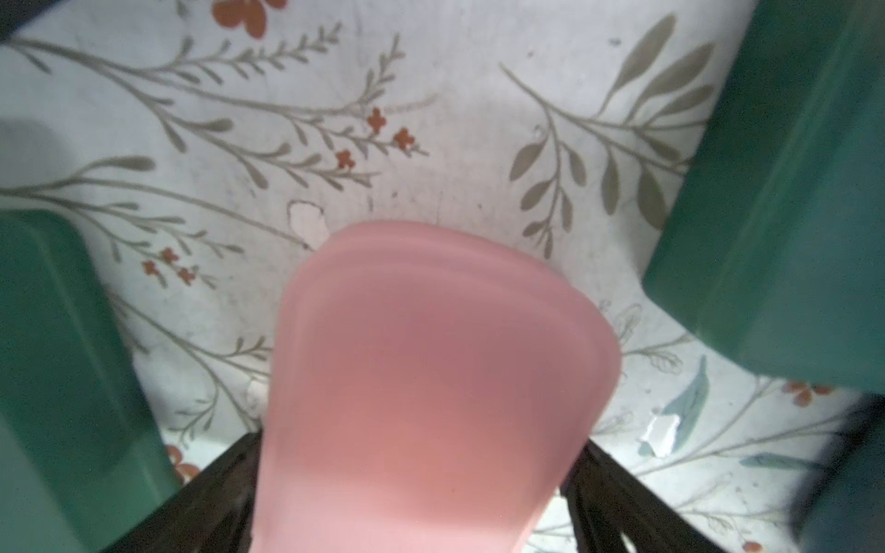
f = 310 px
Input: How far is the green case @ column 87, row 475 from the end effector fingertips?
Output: Looks like 0.087 metres.
